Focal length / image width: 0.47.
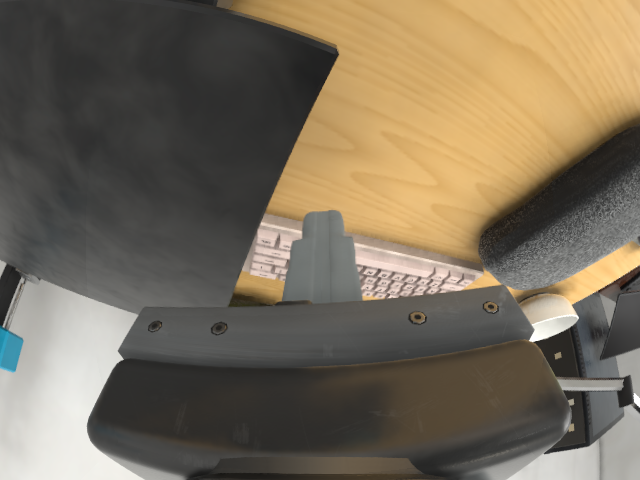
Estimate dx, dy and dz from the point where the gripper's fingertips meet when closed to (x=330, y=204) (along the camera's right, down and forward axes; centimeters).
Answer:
(0.8, -2.7, 12.5)

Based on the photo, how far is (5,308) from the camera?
296mm

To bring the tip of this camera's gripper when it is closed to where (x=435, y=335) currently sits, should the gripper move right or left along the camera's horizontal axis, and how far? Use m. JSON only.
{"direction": "right", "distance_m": 0.025}

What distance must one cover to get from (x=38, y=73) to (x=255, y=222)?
0.15m

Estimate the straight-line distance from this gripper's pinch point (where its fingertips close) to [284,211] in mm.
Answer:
145

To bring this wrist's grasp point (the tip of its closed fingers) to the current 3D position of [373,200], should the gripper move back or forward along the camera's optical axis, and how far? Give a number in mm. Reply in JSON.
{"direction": "forward", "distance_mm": 116}

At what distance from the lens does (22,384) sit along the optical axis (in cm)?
34.4

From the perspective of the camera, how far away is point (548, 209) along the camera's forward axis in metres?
0.22

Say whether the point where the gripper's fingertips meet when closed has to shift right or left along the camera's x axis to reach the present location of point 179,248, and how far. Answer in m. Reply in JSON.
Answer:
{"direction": "left", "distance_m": 0.105}

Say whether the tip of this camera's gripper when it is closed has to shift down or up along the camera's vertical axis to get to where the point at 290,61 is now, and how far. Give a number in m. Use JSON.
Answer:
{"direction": "up", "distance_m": 0.056}

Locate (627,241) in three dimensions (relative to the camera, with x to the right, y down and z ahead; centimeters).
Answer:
(36.9, 0.2, 22.1)

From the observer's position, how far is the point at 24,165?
0.13m

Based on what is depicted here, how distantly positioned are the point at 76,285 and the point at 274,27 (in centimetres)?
40.1

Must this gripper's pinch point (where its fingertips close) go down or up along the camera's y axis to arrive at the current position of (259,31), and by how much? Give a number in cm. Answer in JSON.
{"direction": "up", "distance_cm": 6.3}

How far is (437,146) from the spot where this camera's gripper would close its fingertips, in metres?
0.13

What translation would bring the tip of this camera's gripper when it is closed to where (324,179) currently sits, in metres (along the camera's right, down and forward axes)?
(0.002, -0.047, 0.098)

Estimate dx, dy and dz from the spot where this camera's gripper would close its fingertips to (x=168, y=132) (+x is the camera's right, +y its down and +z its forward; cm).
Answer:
(-7.1, -4.2, -4.6)

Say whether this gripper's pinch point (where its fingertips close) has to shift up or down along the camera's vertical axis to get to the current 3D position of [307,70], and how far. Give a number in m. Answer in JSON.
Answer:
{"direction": "up", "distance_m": 0.053}

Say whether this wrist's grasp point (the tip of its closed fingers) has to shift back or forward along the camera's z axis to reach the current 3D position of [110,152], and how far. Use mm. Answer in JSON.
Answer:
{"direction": "back", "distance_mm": 38}

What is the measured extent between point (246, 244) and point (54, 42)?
0.16m
